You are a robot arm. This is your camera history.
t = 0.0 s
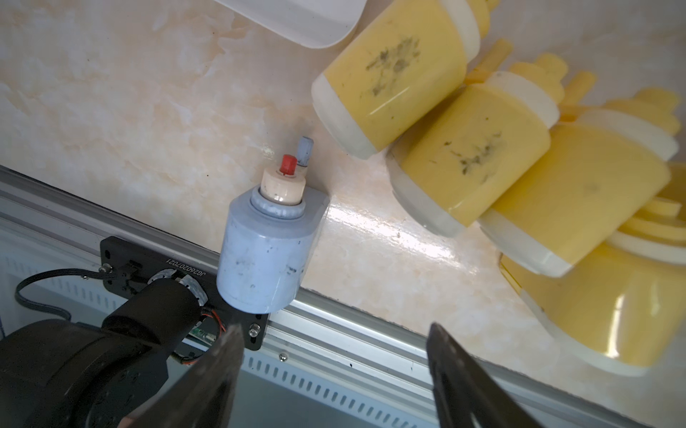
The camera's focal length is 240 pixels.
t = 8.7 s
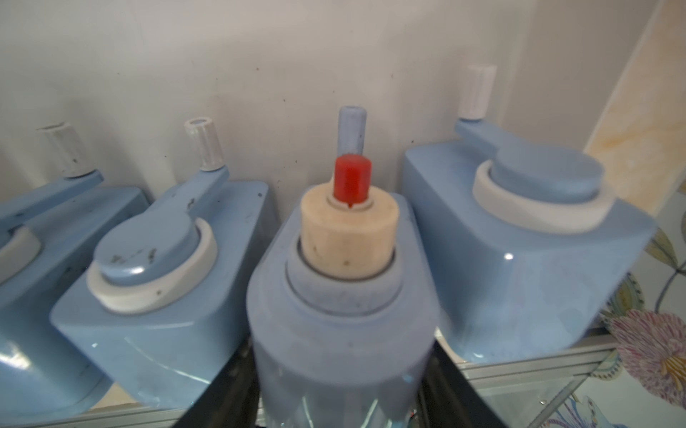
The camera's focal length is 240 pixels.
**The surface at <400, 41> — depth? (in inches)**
The surface at <400, 41> sits about 4.1 in away.

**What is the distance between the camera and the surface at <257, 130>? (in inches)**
4.7 in from the camera.

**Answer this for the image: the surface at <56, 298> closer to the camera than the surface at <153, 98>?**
Yes.

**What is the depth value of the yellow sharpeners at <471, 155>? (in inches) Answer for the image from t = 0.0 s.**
It's 4.1 in away.

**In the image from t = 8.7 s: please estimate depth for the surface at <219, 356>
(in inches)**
I'd say 3.0 in.

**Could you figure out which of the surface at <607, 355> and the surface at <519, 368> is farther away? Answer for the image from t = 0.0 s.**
The surface at <519, 368> lies farther out.

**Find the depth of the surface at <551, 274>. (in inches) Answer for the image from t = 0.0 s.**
Looks like 4.6 in.

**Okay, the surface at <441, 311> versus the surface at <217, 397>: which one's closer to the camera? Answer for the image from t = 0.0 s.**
The surface at <217, 397> sits closer.

